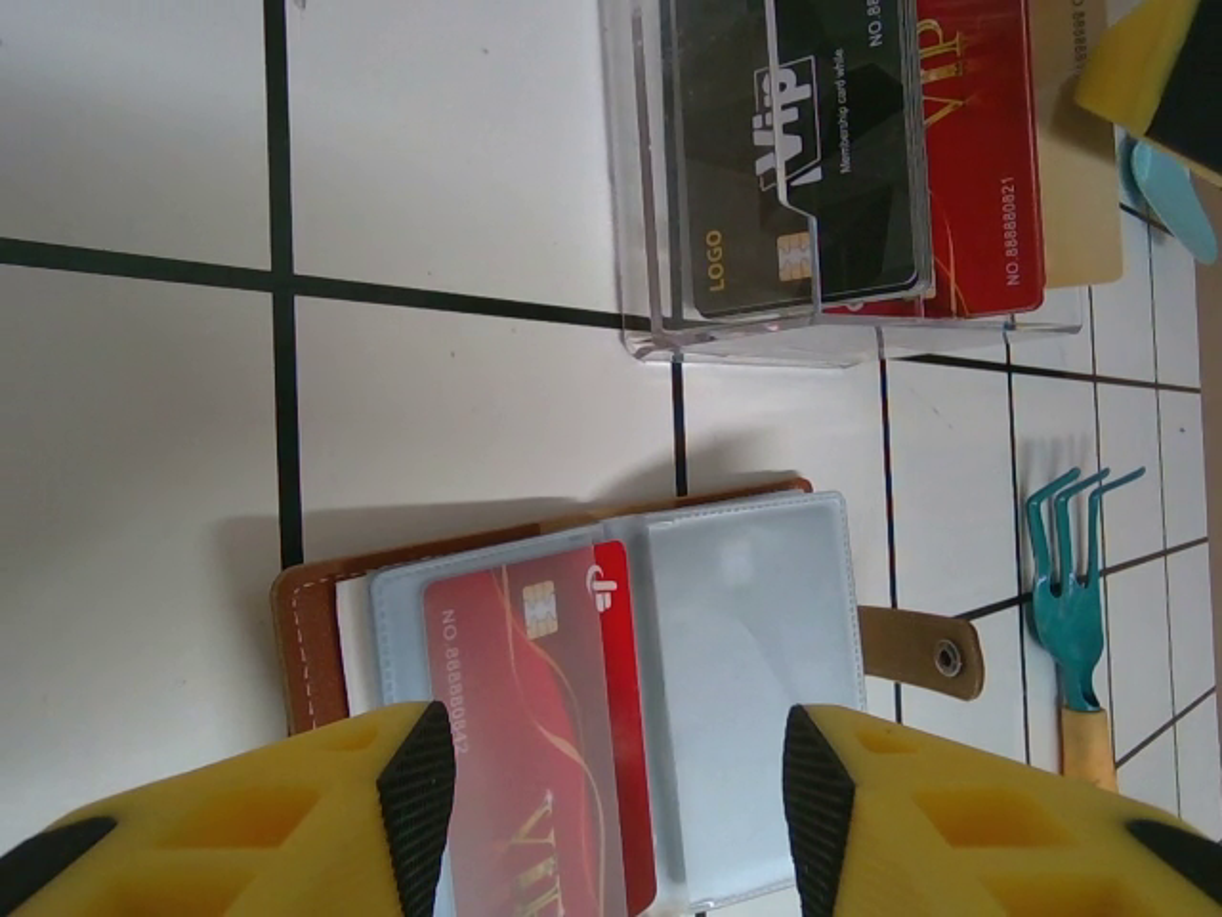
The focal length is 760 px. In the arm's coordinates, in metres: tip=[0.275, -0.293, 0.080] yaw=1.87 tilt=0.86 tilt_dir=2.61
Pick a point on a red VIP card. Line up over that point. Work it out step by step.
Red VIP card: pixel (984, 170)
Going straight down, the gripper lands at: (415, 669)
Offset right in the image ≈ 0.131 m
Offset up in the image ≈ 0.116 m
Image right, in the arm's axes = (cos(yaw), sin(yaw)) = (cos(1.87), sin(1.87)) = (-0.295, 0.956)
Image up, in the arm's axes = (-sin(yaw), cos(yaw)) = (-0.956, -0.295)
Move = offset right * image right + offset up * image up = 0.131 * (-0.295, 0.956) + 0.116 * (-0.956, -0.295) = (-0.150, 0.091) m
Goal = tip + move = (0.275, -0.293) + (-0.150, 0.091) = (0.125, -0.202) m
Length of the move = sqrt((-0.150)^2 + 0.091^2) = 0.175 m
Already lined up (within 0.02 m)? 0.175 >= 0.02, so no
